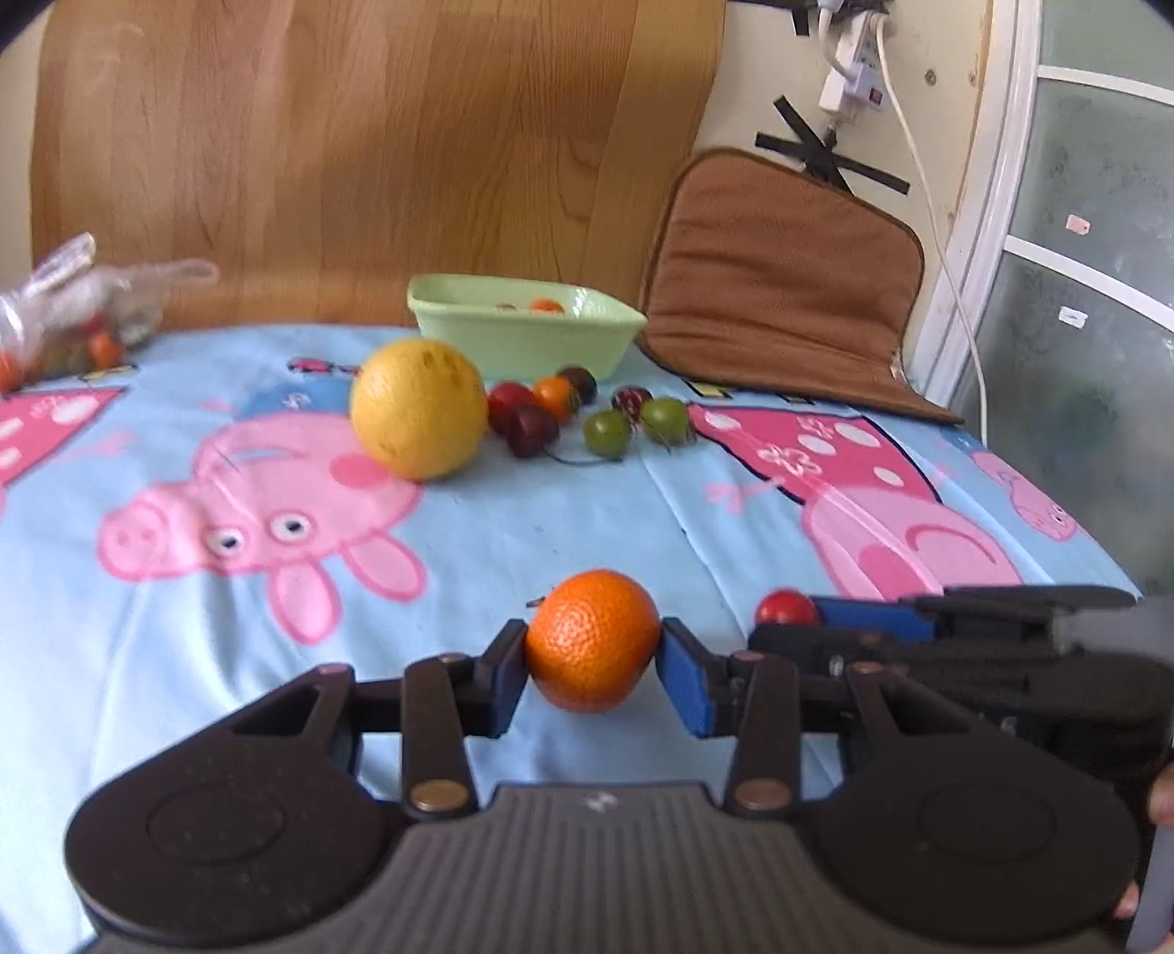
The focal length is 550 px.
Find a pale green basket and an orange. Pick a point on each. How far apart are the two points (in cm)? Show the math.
Pale green basket: pixel (454, 310), depth: about 32.1 cm
Orange: pixel (593, 637), depth: about 12.9 cm
Gap across the image: about 17.9 cm
Depth gap = 32.1 - 12.9 = 19.2 cm
Straight-line distance = sqrt(gap across the image^2 + depth gap^2) = sqrt(17.9^2 + 19.2^2) = 26.2 cm
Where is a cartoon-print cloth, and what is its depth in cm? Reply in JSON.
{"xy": [202, 538], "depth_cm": 18.0}
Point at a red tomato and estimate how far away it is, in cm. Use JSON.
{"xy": [780, 604], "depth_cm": 18.8}
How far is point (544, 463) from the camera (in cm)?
27.9
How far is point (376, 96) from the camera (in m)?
0.36
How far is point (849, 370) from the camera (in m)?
0.58
